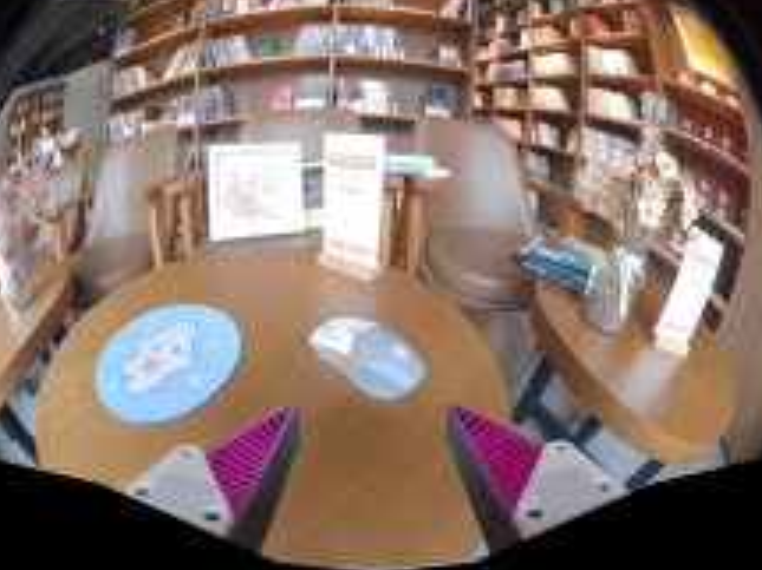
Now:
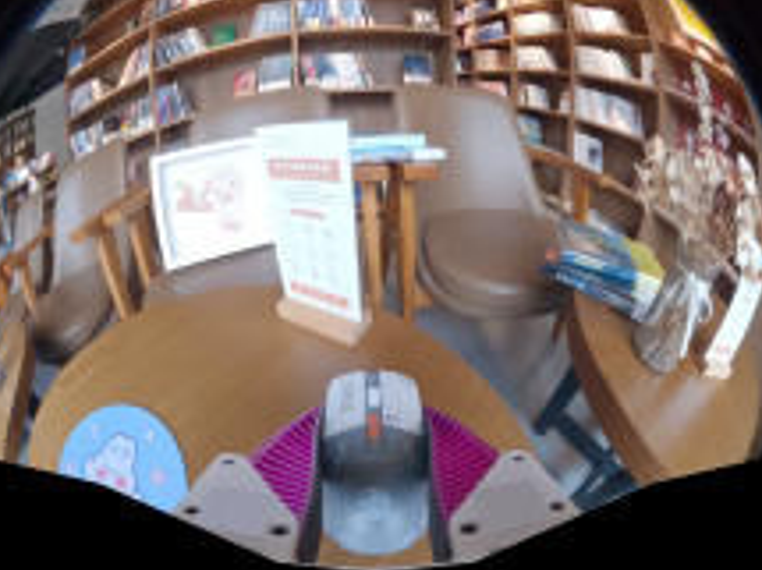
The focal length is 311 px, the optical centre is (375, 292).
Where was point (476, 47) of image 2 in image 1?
[497, 84]
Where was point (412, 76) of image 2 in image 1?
[433, 108]
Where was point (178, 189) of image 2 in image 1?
[230, 176]
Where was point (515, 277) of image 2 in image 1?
[498, 274]
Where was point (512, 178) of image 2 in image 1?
[508, 203]
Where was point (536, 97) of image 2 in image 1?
[547, 136]
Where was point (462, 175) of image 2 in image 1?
[465, 196]
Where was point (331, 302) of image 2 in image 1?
[357, 252]
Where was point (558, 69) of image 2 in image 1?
[569, 109]
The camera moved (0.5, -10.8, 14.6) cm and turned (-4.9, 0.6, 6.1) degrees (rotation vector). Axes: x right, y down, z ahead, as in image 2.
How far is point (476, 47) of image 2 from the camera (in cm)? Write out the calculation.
Match in image 1: (497, 84)
Lens distortion: too large to triangulate
Depth ≈ 245.3 cm
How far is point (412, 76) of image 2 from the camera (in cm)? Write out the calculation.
Match in image 1: (433, 108)
Lens distortion: too large to triangulate
Depth ≈ 147.4 cm
